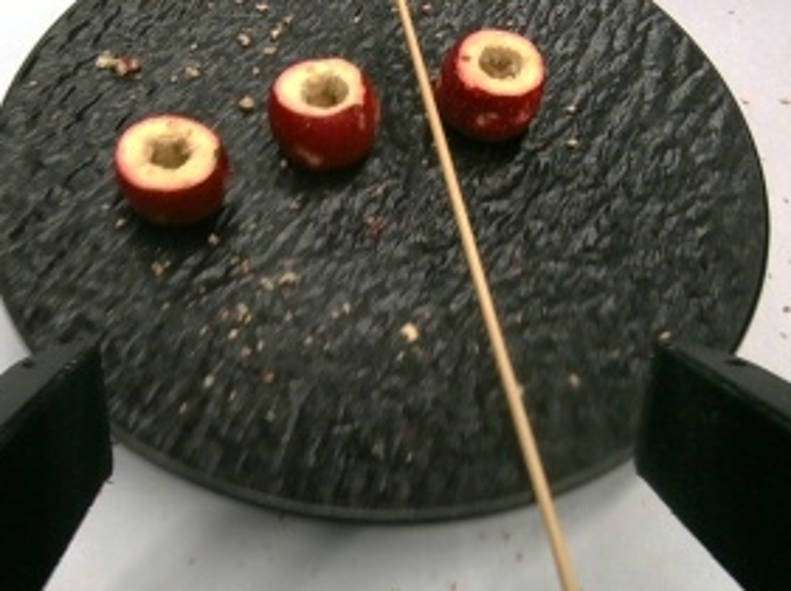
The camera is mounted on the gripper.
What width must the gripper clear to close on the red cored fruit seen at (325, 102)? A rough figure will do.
3 cm
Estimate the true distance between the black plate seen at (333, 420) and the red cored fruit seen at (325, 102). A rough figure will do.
9 cm
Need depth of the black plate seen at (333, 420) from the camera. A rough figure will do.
14 cm
